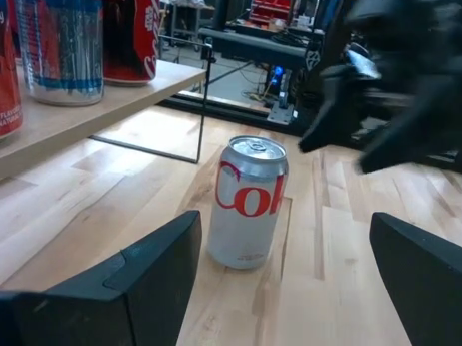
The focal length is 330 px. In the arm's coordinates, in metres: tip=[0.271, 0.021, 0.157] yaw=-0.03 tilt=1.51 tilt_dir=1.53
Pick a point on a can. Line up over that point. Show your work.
Can: pixel (247, 202)
Spot straight below the gripper: below the picture
Error right in the picture ~ -0.006 m
Error up in the picture ~ 0.158 m
Picture right, in the arm's axes = (cos(yaw), sin(yaw)) = (cos(-0.03), sin(-0.03)) = (1.000, -0.030)
Picture up, in the arm's axes = (-sin(yaw), cos(yaw)) = (0.030, 1.000)
Move = error right * picture right + error up * picture up = -0.006 * (1.000, -0.030) + 0.158 * (0.030, 1.000) = (-0.001, 0.158) m
New position = tip + move = (0.271, 0.021) + (-0.001, 0.158) = (0.270, 0.179) m
Distance to move = sqrt((-0.001)**2 + 0.158**2) = 0.158 m
Lined up before the move (within 0.02 m)? 0.158 >= 0.02, so no
